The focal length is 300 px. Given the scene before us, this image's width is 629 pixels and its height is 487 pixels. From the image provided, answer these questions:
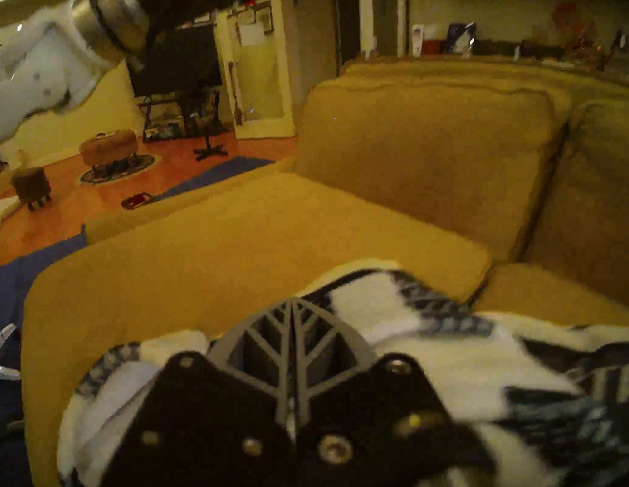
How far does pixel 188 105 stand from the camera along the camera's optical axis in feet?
12.396

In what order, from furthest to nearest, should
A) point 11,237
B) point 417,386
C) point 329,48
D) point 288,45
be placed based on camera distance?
point 329,48 → point 288,45 → point 11,237 → point 417,386

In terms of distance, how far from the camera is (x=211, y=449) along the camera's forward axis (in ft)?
0.170

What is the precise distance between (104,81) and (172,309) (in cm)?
506.7

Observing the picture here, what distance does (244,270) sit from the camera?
17.45 inches

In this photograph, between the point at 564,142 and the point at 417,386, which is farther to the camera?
the point at 564,142

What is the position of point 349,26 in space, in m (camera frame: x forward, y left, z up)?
(3.161, -0.444, 2.539)

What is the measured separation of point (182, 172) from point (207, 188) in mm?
2378

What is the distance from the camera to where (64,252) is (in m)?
1.663

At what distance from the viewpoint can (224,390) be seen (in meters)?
0.067

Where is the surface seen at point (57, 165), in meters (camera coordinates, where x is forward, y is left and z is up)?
(3.645, 3.751, 1.101)

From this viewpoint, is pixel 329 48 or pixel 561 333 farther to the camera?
pixel 329 48

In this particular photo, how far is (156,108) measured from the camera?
418.4cm

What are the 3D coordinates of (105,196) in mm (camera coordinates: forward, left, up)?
(2496, 1937, 426)

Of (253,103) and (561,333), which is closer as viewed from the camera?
(561,333)

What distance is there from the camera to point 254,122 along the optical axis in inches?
140.31

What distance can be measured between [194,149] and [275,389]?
390.5 centimetres

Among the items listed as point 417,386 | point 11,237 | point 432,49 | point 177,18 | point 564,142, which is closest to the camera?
point 417,386

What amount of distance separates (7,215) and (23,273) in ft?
5.057

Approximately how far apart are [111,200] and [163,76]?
2.408 meters

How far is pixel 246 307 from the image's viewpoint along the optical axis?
1.242 ft

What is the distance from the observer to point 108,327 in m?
0.355

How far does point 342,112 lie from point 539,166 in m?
0.446
